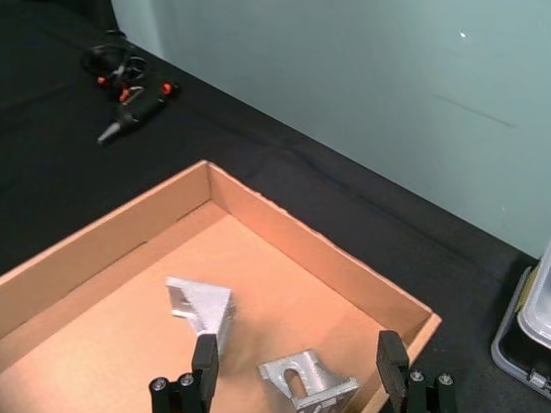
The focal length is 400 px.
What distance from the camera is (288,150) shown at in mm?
387

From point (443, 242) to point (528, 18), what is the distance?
32.0 cm

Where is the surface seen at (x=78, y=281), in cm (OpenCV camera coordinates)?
(-13.4, 5.1, 26.7)

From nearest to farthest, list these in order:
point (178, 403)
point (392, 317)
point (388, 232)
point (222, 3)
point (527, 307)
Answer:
point (178, 403), point (527, 307), point (392, 317), point (388, 232), point (222, 3)

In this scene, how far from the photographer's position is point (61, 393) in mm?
221

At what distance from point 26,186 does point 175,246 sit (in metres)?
0.154

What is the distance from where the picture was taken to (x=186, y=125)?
0.413 metres

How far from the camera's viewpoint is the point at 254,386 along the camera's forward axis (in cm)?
22.9

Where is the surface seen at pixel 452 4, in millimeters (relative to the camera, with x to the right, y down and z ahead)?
(222, -254, 499)

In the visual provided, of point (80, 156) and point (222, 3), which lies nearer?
point (80, 156)

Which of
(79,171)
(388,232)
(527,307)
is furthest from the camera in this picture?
(79,171)

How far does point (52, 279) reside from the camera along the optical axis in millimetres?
250

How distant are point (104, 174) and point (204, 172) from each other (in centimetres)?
10.7

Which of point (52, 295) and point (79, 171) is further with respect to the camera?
point (79, 171)

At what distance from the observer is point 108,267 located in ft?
0.924

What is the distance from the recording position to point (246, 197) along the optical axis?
296 millimetres

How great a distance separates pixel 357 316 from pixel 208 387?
14.9cm

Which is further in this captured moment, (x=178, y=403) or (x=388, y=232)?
(x=388, y=232)

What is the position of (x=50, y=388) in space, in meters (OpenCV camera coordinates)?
(-0.128, 0.104, 0.222)

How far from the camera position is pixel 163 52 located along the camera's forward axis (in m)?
1.026

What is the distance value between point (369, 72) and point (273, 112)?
0.269 m

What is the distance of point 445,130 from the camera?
23.46 inches

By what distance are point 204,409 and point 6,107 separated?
43.1 centimetres
